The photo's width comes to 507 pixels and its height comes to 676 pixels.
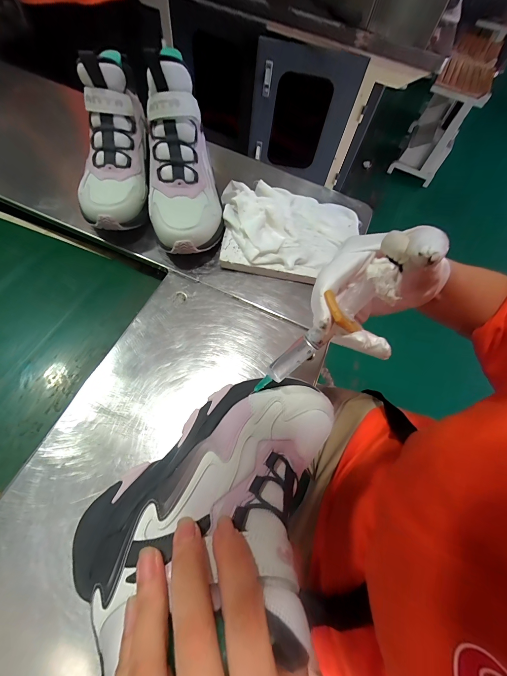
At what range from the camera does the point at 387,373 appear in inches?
22.22

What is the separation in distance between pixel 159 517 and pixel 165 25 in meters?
1.794

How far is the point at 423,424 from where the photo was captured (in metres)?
0.471

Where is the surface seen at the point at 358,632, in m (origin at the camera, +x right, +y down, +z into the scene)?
(0.111, 0.312, 0.296)

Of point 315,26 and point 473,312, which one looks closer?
point 473,312

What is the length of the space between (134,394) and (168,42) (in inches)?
65.68

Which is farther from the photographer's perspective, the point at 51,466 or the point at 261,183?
the point at 261,183

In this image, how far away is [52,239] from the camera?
1.392 feet

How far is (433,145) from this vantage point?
1723mm

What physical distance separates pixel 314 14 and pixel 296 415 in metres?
1.345

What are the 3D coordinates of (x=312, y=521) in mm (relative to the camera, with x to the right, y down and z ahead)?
(92, 286, 434)

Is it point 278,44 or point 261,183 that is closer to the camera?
point 261,183

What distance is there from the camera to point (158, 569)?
0.152 meters

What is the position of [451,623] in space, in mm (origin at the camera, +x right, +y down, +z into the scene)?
(118, 171, 167)

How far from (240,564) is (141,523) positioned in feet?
0.256

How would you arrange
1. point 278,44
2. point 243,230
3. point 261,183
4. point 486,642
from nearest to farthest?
point 486,642, point 243,230, point 261,183, point 278,44

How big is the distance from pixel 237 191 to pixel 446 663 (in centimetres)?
48.8

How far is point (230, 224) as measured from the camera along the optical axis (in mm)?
394

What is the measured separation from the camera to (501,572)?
6.55 inches

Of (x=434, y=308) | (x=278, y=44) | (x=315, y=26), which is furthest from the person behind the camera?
(x=278, y=44)

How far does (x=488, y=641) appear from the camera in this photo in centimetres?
15.2

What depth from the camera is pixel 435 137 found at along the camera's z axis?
5.605ft

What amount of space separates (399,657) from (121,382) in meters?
0.317
